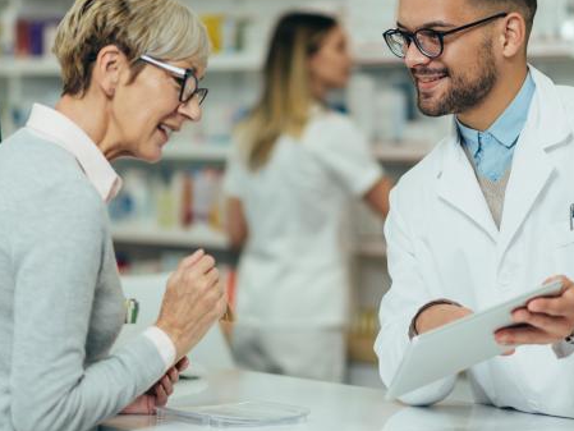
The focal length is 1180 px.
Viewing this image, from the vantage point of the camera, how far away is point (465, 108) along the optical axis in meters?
2.28

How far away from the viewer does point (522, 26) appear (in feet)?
7.57

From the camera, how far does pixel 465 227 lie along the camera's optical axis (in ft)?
7.45

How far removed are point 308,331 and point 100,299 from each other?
2.55 meters

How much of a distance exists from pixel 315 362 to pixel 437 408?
220 cm

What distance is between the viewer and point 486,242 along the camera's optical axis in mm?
2243

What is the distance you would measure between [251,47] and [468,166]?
299 cm

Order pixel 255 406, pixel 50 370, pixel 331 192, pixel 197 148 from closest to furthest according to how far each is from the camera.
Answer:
pixel 50 370 < pixel 255 406 < pixel 331 192 < pixel 197 148

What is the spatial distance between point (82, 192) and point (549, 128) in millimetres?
939

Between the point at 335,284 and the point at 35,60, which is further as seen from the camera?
the point at 35,60

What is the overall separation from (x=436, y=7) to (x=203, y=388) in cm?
89

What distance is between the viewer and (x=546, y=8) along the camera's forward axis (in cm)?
428

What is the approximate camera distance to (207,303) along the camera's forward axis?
1.99 metres

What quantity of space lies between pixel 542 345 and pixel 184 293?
700 millimetres

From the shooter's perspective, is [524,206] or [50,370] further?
[524,206]

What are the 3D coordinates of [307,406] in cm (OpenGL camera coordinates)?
(4, -35, -220)

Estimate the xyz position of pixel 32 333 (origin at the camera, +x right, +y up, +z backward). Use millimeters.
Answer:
(-371, -172, -1733)

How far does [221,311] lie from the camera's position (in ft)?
6.61

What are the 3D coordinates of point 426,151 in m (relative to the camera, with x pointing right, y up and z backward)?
(0.55, 0.25, -4.61)

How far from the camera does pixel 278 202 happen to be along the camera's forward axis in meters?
4.39

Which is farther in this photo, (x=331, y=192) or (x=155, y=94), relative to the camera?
(x=331, y=192)

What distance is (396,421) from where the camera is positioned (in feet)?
6.82

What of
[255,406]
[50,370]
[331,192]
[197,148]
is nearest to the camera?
[50,370]
